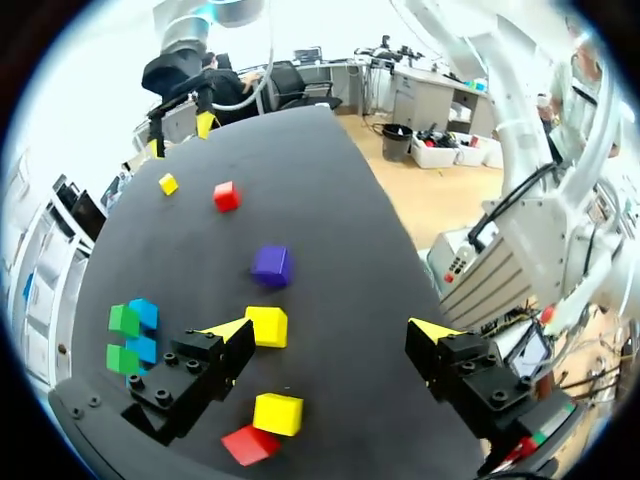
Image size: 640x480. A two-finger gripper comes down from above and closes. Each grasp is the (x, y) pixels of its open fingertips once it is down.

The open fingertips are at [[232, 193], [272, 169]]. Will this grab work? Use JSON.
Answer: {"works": false, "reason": "finger_hits_object"}

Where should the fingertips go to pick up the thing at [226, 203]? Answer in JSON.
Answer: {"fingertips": [[214, 205], [245, 196]]}

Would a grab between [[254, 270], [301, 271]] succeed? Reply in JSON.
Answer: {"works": true}

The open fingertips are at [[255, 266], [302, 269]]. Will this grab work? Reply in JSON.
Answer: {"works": true}

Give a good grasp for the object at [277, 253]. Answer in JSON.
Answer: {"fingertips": [[249, 263], [307, 285]]}

